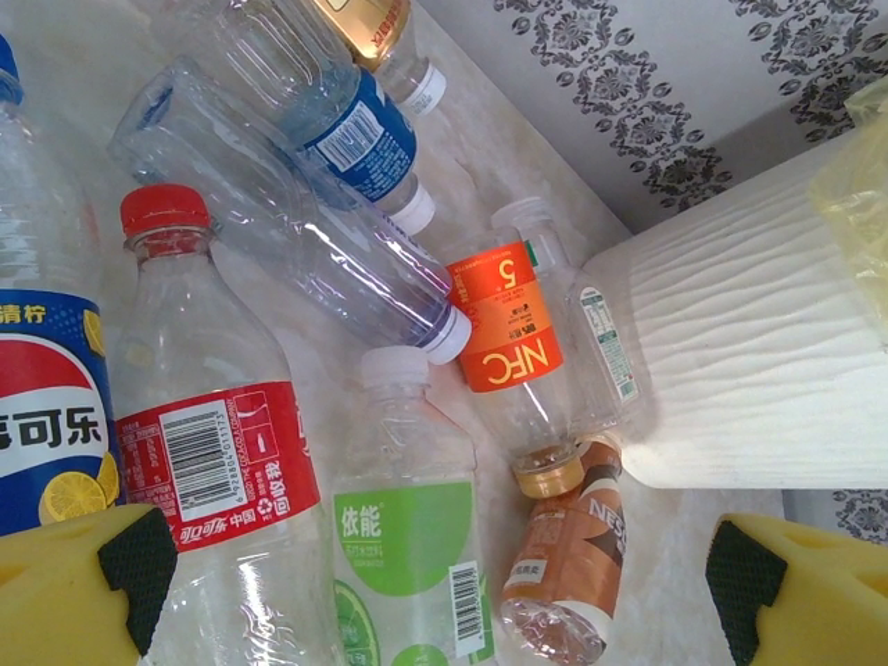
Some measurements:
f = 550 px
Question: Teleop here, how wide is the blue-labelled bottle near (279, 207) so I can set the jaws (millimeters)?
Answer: about 54 mm

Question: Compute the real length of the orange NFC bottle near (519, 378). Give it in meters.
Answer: about 0.157 m

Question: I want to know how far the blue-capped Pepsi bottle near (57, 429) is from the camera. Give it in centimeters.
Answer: about 14.4 cm

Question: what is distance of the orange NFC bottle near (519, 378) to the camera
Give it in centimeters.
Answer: about 30.3 cm

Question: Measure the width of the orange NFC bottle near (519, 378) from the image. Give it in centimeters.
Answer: about 5.8 cm

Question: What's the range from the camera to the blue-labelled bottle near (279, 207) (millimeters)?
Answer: about 238 mm

